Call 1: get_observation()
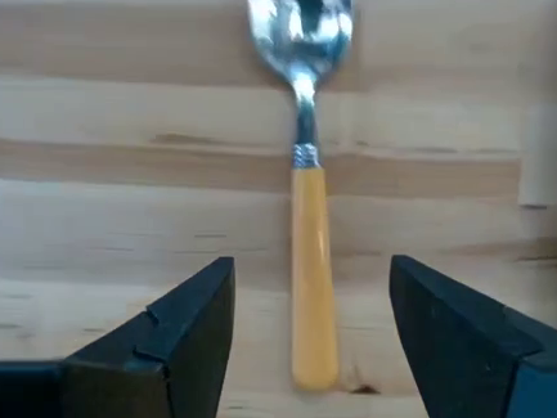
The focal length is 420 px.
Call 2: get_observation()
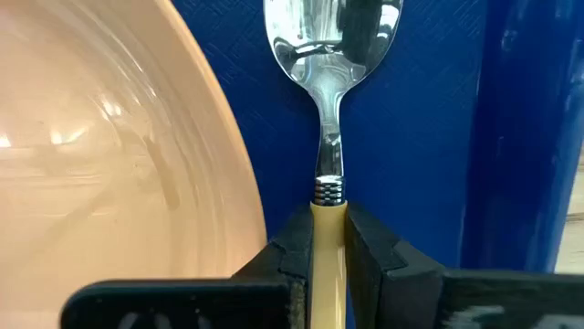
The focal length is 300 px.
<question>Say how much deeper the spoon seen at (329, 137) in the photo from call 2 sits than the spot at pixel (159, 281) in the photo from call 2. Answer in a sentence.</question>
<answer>The spoon seen at (329, 137) in the photo from call 2 is 6.2 centimeters farther back.</answer>
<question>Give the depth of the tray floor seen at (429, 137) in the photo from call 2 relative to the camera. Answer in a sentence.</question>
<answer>It's about 11.0 centimeters away.</answer>
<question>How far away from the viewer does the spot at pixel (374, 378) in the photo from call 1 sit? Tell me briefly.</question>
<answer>Around 19.0 centimeters.</answer>
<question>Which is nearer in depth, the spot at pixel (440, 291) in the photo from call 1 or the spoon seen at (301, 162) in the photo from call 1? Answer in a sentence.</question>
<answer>The spot at pixel (440, 291) in the photo from call 1 is the nearer one.</answer>
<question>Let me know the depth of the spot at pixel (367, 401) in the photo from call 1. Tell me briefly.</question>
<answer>Close to 19.0 centimeters.</answer>
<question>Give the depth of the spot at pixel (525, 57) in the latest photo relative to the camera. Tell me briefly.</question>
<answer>Approximately 8.9 centimeters.</answer>
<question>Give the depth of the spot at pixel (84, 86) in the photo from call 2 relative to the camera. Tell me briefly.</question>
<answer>Somewhere near 9.0 centimeters.</answer>
